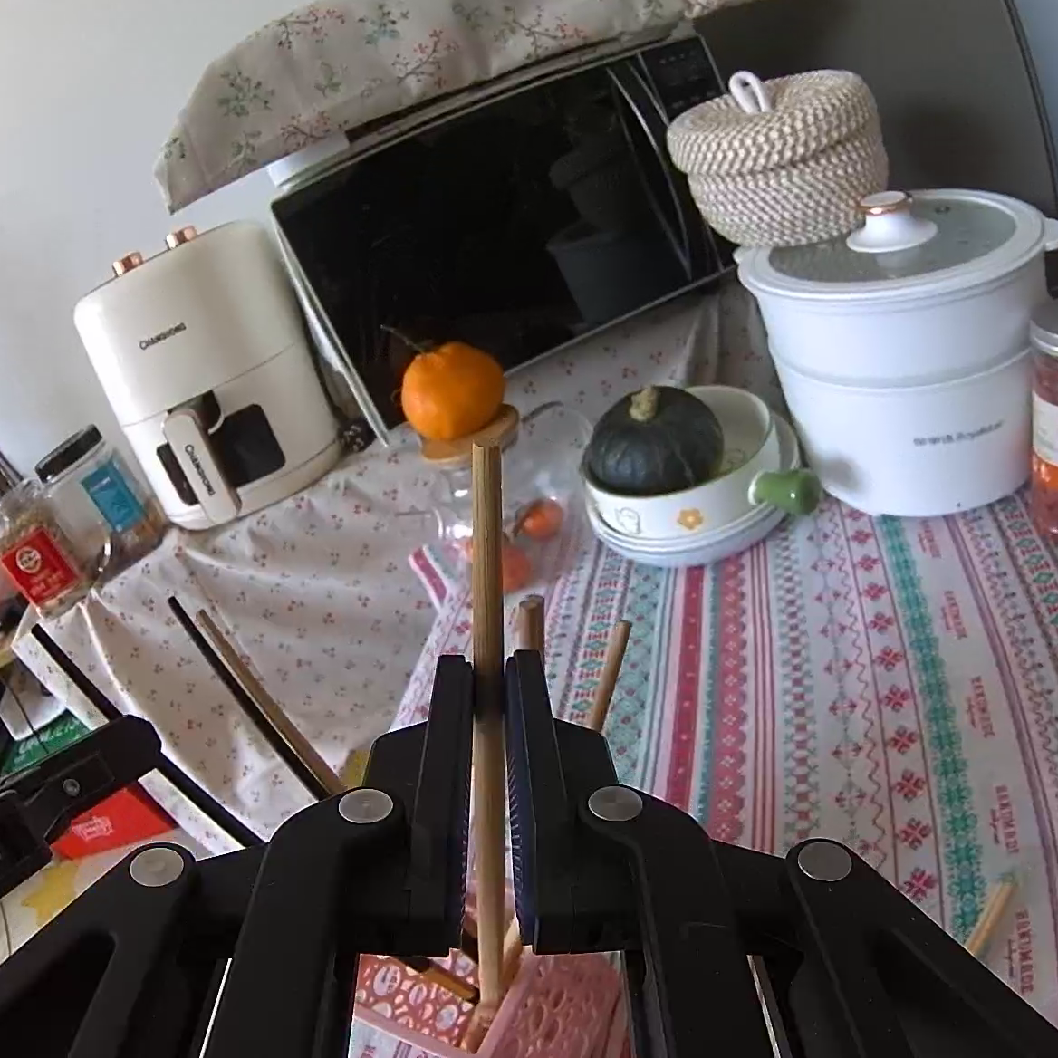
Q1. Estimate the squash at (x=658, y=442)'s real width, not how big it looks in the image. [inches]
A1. about 3.9 inches

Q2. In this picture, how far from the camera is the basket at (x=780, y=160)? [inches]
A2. about 14.7 inches

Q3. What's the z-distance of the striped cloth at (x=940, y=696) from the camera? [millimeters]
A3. about 296 millimeters

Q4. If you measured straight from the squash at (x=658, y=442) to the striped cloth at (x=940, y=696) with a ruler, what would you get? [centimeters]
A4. about 25.6 centimeters

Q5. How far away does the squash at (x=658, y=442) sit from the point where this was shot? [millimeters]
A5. about 461 millimeters

